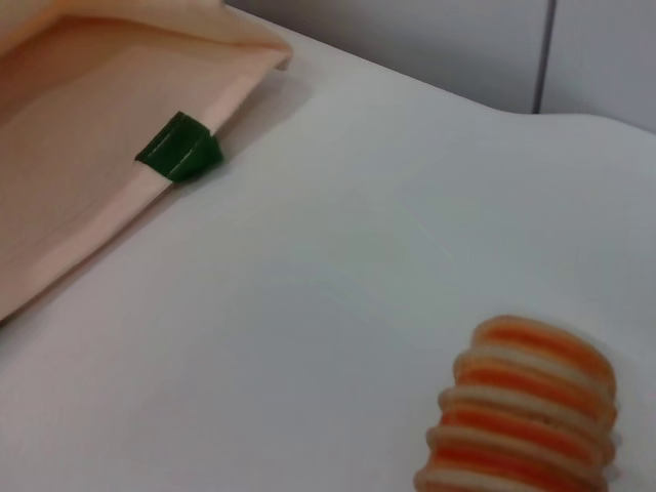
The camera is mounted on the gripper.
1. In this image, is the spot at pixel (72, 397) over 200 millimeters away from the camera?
Yep
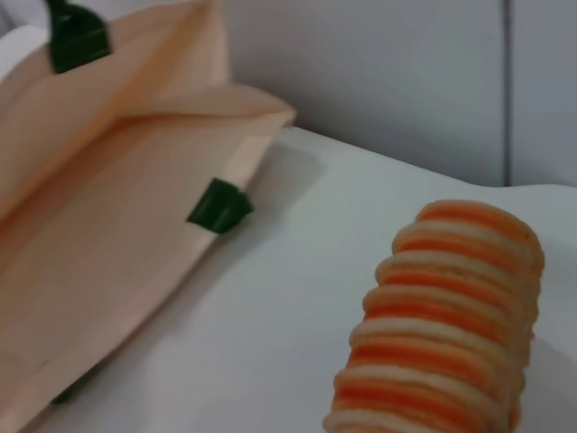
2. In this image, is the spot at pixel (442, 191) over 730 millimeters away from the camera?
Nope
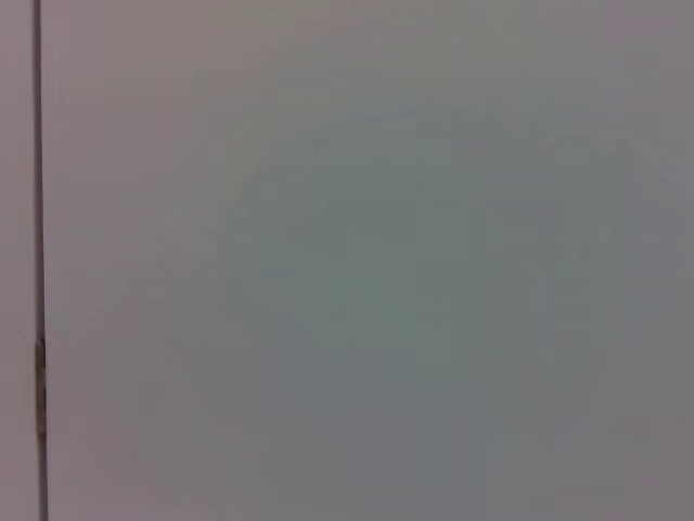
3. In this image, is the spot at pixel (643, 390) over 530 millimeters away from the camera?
Nope
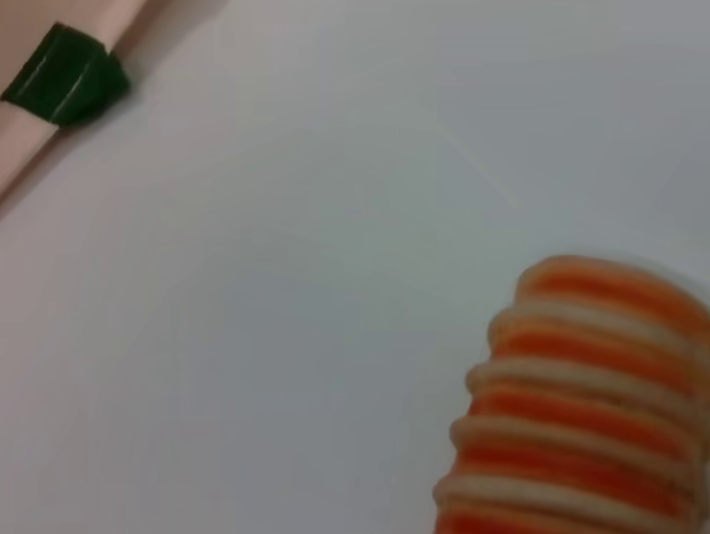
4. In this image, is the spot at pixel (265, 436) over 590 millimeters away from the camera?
Nope
